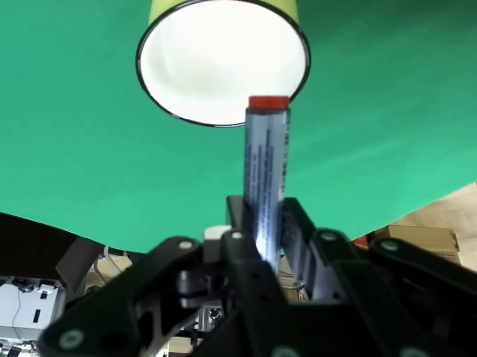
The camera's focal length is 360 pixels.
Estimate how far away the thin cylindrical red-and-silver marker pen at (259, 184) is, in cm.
15.3
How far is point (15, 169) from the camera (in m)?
0.48
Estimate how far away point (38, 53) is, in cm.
30.6
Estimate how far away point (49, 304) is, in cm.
235.7
